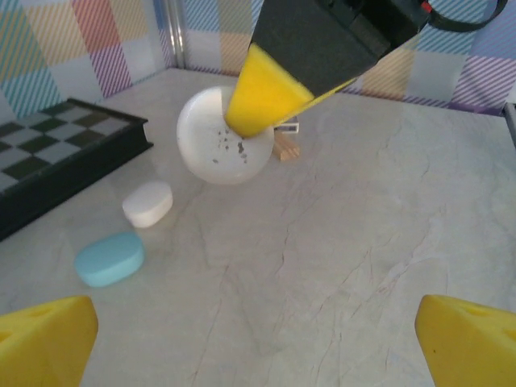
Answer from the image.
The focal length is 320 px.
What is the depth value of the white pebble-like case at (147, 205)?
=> Around 331 mm
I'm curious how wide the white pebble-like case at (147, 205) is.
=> Around 57 mm
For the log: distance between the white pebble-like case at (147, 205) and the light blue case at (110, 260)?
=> Around 74 mm
